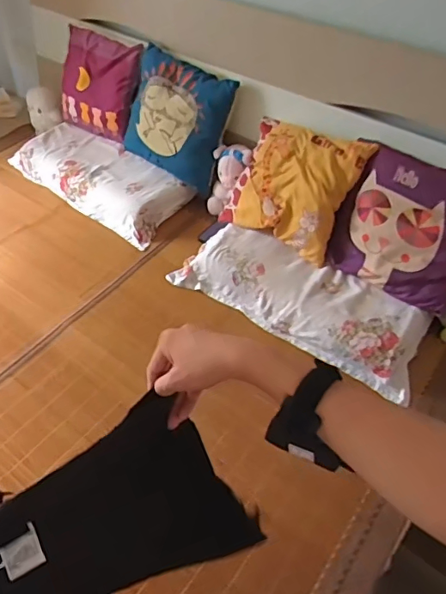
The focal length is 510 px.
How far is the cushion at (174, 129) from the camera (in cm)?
163.4
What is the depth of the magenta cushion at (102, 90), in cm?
177.8
